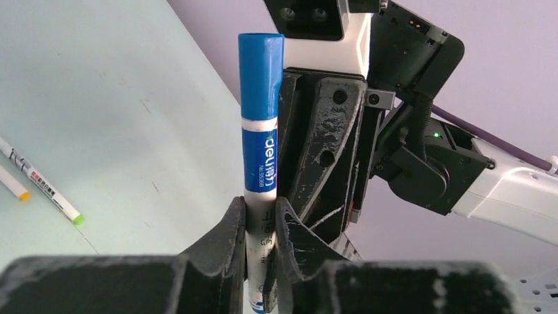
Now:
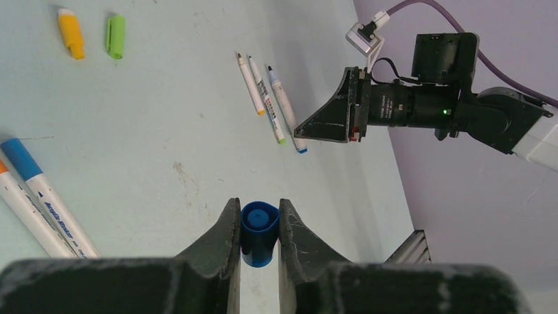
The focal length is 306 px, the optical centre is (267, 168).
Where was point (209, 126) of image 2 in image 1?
out of view
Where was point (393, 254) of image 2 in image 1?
hidden
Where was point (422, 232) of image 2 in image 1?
hidden
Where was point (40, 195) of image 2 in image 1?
out of view
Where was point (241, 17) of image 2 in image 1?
out of view
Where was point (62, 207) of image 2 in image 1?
out of view
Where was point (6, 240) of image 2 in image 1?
out of view
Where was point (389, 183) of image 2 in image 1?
hidden
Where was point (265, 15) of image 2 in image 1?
[10, 59]
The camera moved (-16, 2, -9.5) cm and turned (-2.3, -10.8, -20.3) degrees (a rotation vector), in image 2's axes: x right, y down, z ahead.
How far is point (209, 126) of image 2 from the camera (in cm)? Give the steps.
Match in image 1: out of view, so can't triangulate
Depth by eye ≈ 35.9 cm
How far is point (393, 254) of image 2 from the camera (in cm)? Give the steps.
Match in image 1: hidden, so can't triangulate
Depth by eye ≈ 65.7 cm
